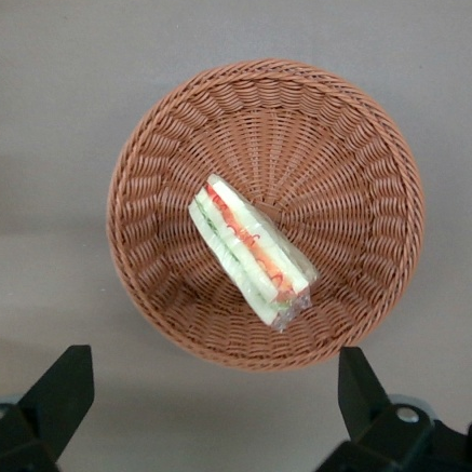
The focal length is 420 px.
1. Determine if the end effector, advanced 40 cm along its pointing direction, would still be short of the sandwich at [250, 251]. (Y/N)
N
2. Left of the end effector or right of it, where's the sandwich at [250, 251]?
Right for the sandwich at [250, 251].
